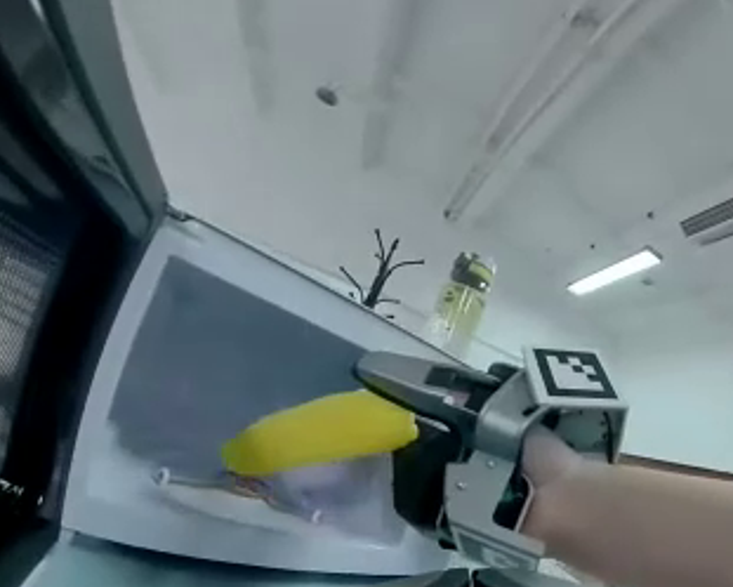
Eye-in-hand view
**Question:** Please report the distance between the lens and the spot at (401, 93). (in cm)
**Answer:** 320.2 centimeters

**Question:** Find the distance between the spot at (540, 491) and the camera. (in cm)
**Answer:** 16.1 centimeters

**Question:** depth from camera for the corn located at (321, 430)
(in cm)
**Answer:** 23.6 centimeters

**Question:** Checking: how far is the corn located at (321, 430) from the spot at (260, 498)? (in cm)
**Answer:** 17.0 centimeters

**Question:** What's the distance to the spot at (411, 284) from the camera position? (in cm)
**Answer:** 417.3 centimeters

**Question:** I want the one farther from the camera, the spot at (654, 361) or the spot at (260, 498).
**Answer:** The spot at (654, 361)

**Question:** I want to know how far the spot at (187, 251) is from the camera. (in cm)
**Answer:** 26.2 centimeters

**Question:** How far apart are the spot at (168, 218) and the spot at (654, 361) in real space, point to point? (in cm)
**Answer:** 455.0 centimeters

